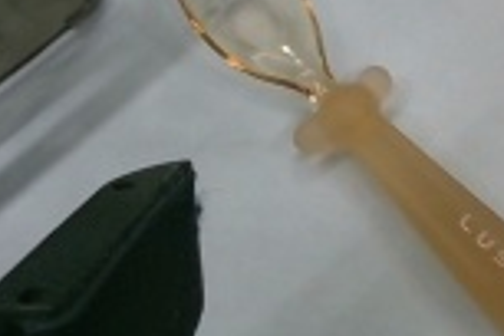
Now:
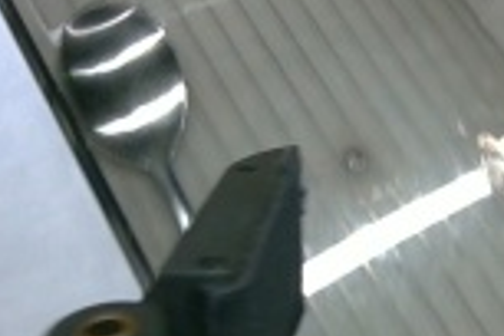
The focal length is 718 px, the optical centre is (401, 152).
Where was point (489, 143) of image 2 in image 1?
out of view
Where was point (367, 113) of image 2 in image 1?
out of view
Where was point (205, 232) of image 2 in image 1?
on the gripper
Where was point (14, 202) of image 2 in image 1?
out of view
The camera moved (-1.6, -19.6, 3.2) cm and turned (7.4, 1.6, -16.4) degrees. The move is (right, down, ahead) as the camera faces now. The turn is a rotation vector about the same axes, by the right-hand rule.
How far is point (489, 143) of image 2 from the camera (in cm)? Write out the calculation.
Same point in image 1: out of view, so can't triangulate
Estimated depth ≈ 25.0 cm
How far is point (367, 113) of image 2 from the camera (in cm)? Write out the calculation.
Same point in image 1: out of view, so can't triangulate
Estimated depth ≈ 24.7 cm
